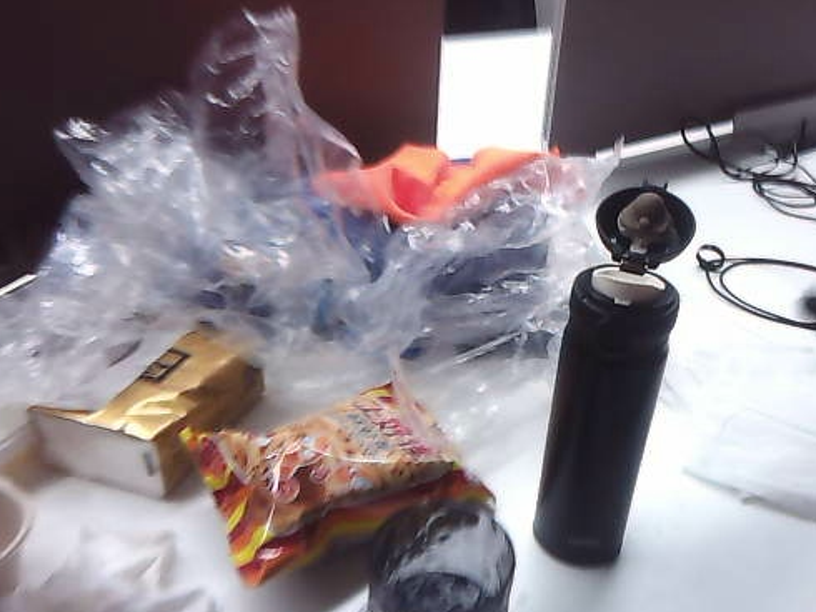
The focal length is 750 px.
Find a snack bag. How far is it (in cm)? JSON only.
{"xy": [300, 491], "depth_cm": 46.2}
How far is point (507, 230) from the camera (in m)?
0.592
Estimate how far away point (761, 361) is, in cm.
75.4
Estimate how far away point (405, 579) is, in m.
0.443
